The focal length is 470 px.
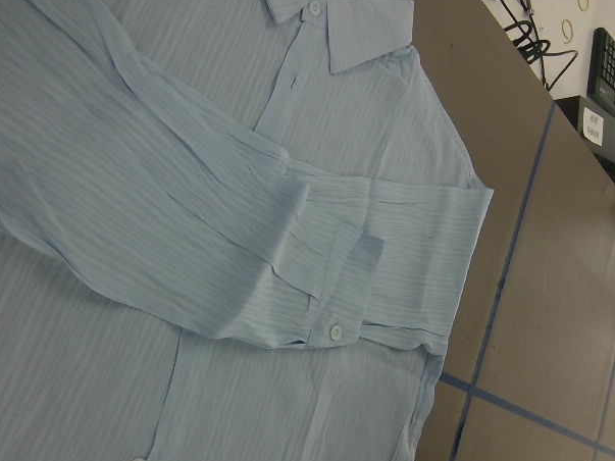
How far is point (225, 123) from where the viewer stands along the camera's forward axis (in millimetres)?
342

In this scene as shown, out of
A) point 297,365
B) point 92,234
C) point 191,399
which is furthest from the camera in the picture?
point 297,365

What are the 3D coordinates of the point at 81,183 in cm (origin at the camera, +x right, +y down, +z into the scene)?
(-13.4, -2.8, 28.1)

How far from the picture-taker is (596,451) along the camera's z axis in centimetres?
77.5

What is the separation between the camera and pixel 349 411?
426 mm

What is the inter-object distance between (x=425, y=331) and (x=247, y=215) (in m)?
0.235

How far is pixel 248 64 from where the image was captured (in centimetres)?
35.5

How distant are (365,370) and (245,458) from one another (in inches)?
5.31

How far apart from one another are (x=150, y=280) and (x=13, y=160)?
105 millimetres

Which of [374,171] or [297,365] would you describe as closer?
[297,365]

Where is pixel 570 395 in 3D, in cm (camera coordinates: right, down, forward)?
(39.5, 24.7, 70.8)

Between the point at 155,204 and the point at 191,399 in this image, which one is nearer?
the point at 155,204

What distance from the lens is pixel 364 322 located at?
432 mm

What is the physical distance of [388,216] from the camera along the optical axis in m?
0.451

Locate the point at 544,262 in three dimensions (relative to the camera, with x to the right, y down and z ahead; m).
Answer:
(0.322, 0.044, 0.646)

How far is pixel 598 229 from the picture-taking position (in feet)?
2.461

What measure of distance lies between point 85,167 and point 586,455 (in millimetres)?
847

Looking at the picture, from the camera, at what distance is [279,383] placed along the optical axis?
378mm

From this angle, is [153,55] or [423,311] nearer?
[153,55]

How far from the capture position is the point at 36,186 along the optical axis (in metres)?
0.267

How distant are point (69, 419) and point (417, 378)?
325mm

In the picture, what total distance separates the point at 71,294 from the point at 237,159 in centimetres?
14.1

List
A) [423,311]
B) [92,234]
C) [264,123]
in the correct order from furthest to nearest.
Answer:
[423,311] > [264,123] > [92,234]
